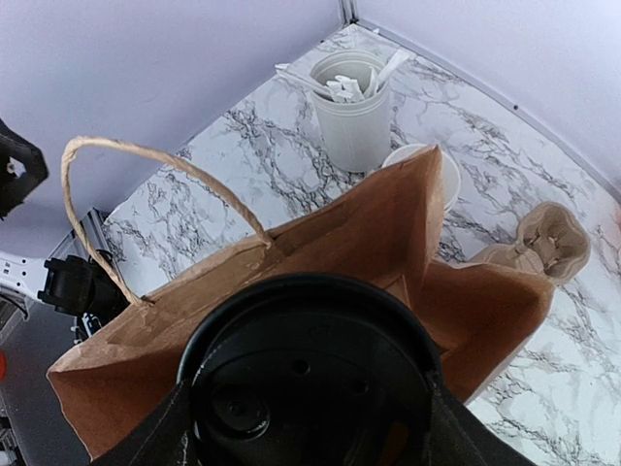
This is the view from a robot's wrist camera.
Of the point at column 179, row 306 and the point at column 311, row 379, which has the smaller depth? the point at column 311, row 379
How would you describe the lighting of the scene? Fairly bright and even, with a cool tone.
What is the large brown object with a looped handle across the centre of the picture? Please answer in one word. Bag
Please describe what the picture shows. A brown paper bag with a looped handle is seen close up behind a black gripper, with a white cup holding white plastic utensils and other items on a marble-patterned table beyond it.
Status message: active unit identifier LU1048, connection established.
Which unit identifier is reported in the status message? The reported unit identifier is LU1048.
